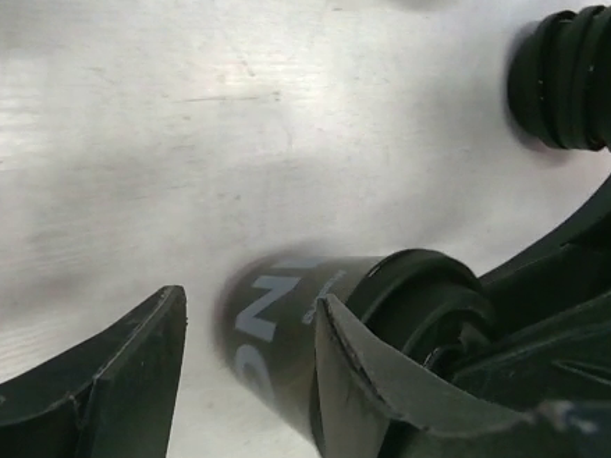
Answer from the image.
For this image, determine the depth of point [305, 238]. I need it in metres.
0.283 m

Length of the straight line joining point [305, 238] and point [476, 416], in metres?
0.215 m

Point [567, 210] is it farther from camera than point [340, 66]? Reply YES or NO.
YES

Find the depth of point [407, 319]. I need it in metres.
0.173 m

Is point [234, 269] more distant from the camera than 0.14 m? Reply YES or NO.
YES

